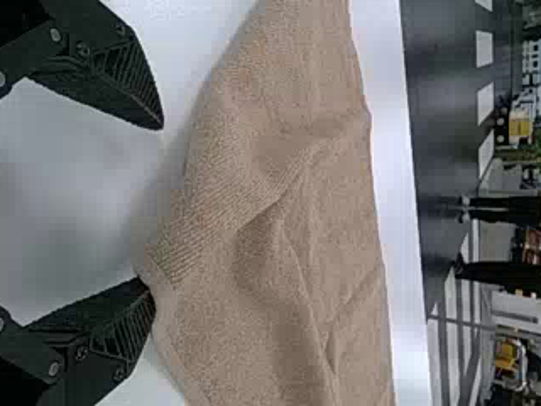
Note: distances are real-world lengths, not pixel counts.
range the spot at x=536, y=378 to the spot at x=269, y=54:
1063 cm
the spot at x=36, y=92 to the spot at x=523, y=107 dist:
911 cm
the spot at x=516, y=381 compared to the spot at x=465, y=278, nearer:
The spot at x=465, y=278
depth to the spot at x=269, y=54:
27 cm
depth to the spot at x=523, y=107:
723 cm
